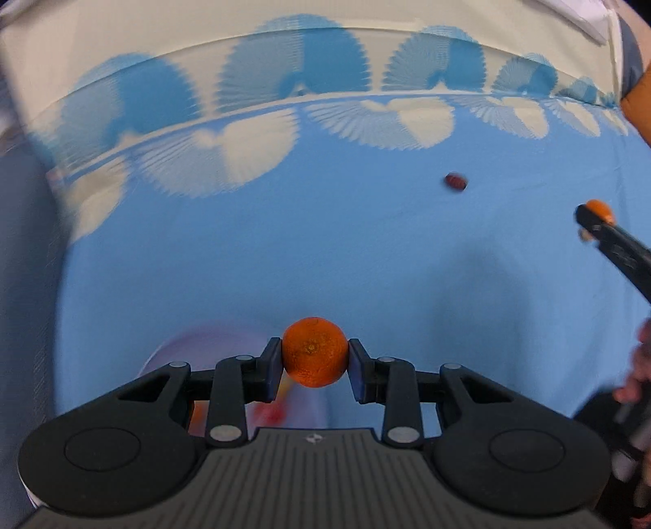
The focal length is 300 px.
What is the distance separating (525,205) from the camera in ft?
1.247

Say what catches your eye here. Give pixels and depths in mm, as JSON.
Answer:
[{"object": "dark red date", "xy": [456, 181], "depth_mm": 383}, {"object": "blue tablecloth", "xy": [366, 252], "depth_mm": 352}, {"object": "blurred pale plate", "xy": [195, 342], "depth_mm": 291}, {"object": "orange mandarin", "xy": [315, 350], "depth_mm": 126}]

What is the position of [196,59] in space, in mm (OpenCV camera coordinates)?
(-187, -329, 357)

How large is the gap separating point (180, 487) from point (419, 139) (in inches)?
20.30

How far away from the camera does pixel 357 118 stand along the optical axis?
0.469 meters

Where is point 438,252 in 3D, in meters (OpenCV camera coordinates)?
(0.147, -0.023, 0.348)

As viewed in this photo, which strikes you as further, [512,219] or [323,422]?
[512,219]

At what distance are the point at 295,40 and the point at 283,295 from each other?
401 millimetres

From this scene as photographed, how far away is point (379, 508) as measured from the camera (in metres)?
0.040

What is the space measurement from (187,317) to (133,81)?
14.80 inches

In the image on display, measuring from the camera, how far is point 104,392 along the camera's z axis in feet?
0.886

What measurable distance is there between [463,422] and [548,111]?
0.834 meters

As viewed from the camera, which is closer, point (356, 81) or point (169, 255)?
point (169, 255)

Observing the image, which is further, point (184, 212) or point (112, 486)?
point (184, 212)

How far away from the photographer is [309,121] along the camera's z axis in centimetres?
46.4

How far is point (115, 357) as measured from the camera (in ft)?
0.965

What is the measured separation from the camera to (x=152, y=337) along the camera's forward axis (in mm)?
309

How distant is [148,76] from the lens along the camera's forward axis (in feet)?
1.130
